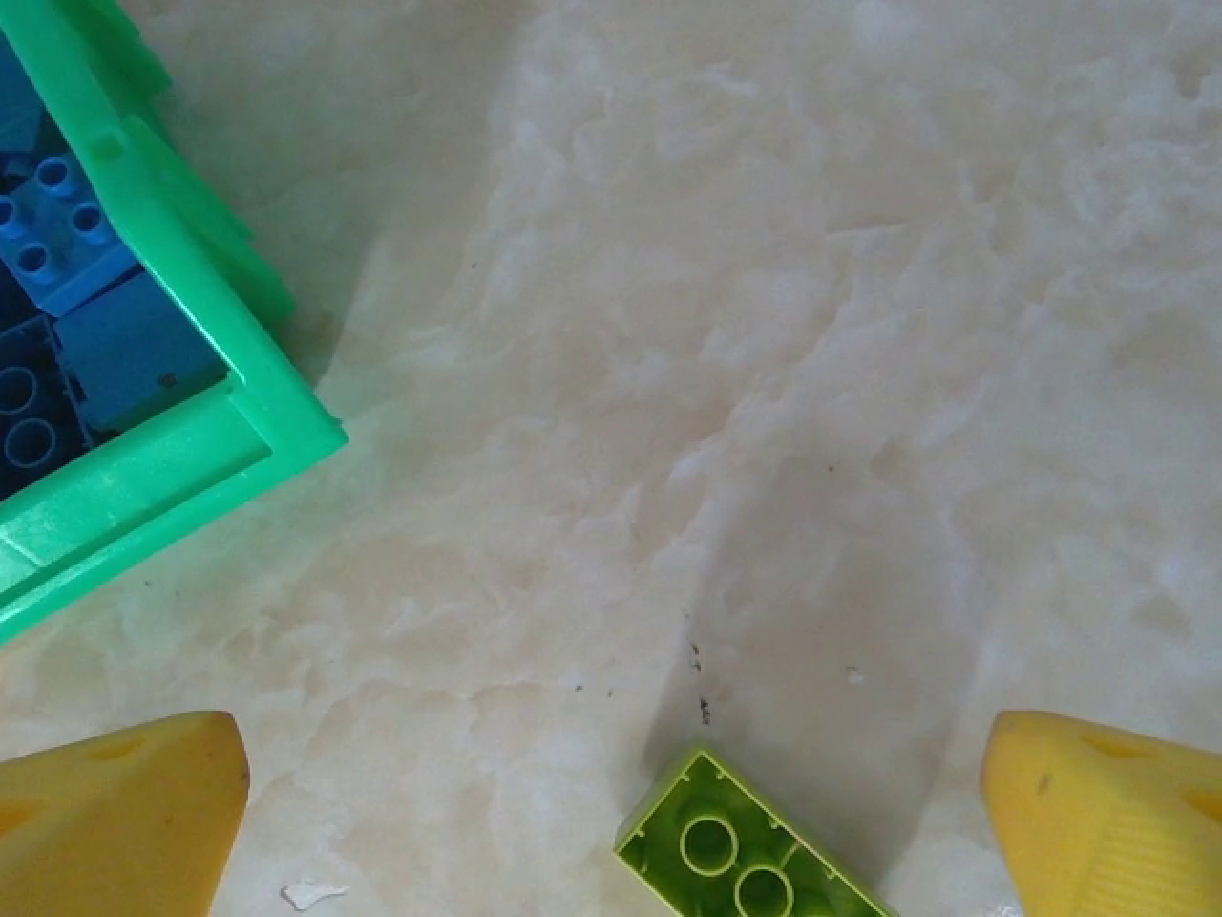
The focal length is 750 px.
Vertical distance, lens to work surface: 0.206m.
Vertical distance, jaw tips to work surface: 0.108m.
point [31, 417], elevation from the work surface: 0.025m.
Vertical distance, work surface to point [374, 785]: 0.000m.
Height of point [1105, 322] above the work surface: 0.000m.
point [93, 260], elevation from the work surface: 0.042m.
